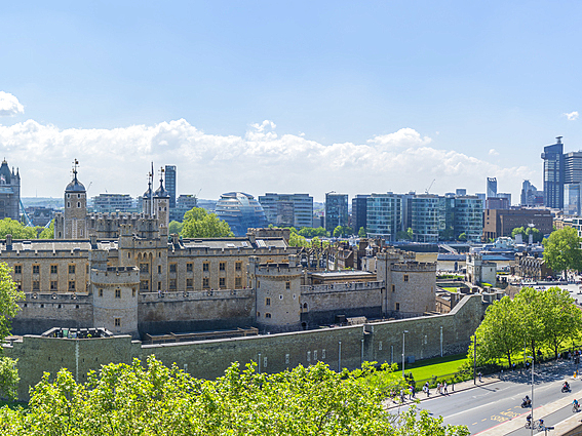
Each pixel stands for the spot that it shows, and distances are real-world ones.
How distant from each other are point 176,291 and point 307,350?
52.3 ft

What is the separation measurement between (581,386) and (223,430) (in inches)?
1985

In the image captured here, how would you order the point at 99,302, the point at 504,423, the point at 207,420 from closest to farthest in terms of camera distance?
the point at 207,420 → the point at 504,423 → the point at 99,302

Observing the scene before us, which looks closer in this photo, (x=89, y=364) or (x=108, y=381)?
(x=108, y=381)

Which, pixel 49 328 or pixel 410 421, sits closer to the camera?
pixel 410 421

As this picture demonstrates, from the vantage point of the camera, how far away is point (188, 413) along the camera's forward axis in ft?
109

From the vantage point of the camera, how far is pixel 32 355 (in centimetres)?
6539

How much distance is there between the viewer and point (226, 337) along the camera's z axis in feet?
249

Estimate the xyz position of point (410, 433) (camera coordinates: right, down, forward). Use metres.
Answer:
(6.45, 11.66, 39.74)

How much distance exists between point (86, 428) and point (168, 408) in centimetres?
368

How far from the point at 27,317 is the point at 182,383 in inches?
1679

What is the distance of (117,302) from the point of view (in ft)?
239

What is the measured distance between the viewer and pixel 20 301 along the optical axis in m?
75.4

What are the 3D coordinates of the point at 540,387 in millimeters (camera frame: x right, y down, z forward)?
(24333, 16519, 71362)

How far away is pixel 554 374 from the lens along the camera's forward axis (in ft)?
250

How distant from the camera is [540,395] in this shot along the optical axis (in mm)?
68197

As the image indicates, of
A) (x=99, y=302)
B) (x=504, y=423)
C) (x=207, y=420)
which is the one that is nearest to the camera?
(x=207, y=420)

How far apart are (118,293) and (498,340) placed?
1557 inches

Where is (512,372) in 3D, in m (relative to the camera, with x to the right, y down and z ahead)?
(23.66, 16.54, 78.13)

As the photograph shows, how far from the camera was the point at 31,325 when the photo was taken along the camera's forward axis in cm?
7484

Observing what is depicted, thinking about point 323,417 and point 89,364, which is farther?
point 89,364

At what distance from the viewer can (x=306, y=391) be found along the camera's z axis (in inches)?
1630

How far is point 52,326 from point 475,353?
44.0m
